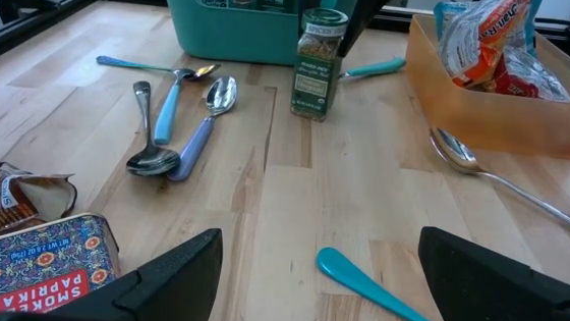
The lateral correction needed for the smoked paprika tin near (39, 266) is to the left.
Of the blue handle near (179, 174) and the blue-handled utensil near (222, 94), the one closer to the gripper's fingertips is the blue handle.
The separation between the fingertips and the dark-lidded green jar measures 27.4 cm.
On the wrist cam picture, the smoked paprika tin is away from where the fingers aim, vertically, by 4.2 cm down.
The axial distance from the jaws to the smoked paprika tin is 4.7 cm.
